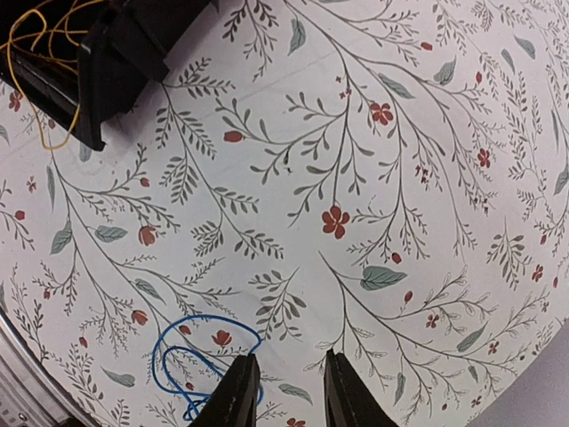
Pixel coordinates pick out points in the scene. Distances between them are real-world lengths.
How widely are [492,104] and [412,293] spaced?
0.515 ft

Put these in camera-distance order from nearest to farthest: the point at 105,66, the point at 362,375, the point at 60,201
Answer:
the point at 105,66, the point at 60,201, the point at 362,375

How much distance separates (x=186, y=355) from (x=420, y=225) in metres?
0.179

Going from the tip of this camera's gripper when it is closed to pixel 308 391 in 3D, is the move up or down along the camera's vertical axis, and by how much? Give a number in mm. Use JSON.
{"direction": "down", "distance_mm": 78}

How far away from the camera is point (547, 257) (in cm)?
20.6

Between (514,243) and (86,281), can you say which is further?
(514,243)

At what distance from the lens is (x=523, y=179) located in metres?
0.196

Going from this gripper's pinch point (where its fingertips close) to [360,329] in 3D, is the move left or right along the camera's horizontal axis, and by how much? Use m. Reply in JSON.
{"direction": "right", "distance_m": 0.049}

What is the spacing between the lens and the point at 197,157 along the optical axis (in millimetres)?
172

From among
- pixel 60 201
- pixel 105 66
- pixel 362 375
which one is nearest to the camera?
pixel 105 66

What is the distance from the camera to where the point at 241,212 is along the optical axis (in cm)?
17.7

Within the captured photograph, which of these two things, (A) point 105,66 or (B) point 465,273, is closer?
(A) point 105,66

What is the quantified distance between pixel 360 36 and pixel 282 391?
251mm

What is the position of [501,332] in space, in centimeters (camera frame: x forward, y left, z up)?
(20.6, -19.1, -10.7)

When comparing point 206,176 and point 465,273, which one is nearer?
point 206,176

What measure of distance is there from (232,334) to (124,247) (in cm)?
8.8

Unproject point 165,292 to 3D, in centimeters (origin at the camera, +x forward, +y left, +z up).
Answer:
(17.6, 7.5, -5.1)

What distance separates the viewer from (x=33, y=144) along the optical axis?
6.23 inches

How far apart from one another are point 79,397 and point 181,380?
10.2 centimetres

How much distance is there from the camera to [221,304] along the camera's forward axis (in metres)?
0.180

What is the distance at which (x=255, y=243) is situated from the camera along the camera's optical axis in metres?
0.179

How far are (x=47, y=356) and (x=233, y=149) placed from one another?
0.722 ft

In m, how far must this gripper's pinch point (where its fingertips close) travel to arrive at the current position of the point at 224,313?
0.097

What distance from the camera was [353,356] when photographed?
192 mm

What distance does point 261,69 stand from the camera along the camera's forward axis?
0.561 feet

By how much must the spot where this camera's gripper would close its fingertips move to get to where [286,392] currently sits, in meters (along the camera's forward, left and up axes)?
(0.097, 0.001, -0.077)

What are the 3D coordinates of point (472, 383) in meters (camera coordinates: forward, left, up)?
(0.209, -0.170, -0.157)
